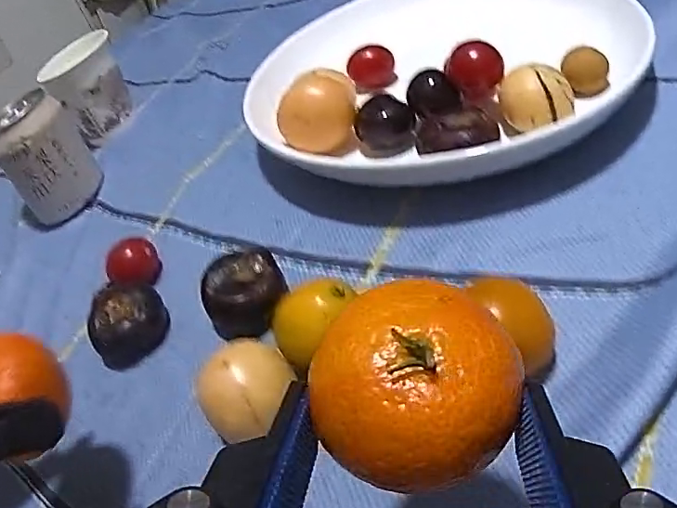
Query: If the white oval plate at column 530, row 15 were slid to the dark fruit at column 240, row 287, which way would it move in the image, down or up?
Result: down
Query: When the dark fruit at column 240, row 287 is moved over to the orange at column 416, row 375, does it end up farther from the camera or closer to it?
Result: closer
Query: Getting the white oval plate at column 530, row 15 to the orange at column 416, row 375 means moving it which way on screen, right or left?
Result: left
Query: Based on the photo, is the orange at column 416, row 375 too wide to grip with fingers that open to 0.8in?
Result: yes
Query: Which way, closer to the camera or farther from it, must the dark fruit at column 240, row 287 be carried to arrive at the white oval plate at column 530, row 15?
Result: farther
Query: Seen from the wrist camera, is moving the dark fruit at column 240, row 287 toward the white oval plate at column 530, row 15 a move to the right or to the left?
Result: right
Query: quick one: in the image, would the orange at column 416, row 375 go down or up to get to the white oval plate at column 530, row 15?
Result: up
